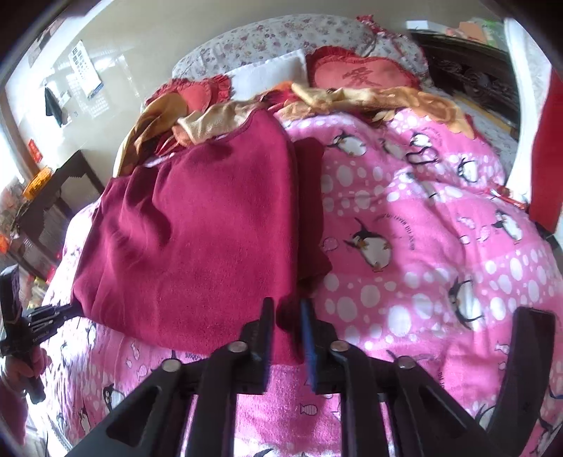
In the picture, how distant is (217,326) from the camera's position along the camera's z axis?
143mm

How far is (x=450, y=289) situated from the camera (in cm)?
14.5

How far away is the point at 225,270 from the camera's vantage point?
0.16m

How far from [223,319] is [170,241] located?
114mm

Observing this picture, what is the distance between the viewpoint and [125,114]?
93.7cm

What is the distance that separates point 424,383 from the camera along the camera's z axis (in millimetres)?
50

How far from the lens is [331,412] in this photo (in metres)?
0.12

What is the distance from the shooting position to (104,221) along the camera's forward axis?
27.6cm

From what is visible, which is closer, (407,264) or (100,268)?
(407,264)

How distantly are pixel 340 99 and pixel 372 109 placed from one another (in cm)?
7.0

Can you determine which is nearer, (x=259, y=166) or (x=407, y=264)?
(x=407, y=264)

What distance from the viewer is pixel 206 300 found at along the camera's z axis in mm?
153

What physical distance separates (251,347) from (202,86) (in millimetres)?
837

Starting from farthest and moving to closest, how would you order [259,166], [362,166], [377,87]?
[377,87] → [362,166] → [259,166]

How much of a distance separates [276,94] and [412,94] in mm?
287

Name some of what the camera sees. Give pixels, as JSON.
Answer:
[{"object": "floral pillow", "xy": [267, 35]}]

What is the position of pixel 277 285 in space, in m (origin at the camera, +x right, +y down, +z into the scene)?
(-0.004, 0.023, 0.138)

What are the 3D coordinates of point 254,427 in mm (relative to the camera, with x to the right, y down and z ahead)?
(-21, 128, 116)
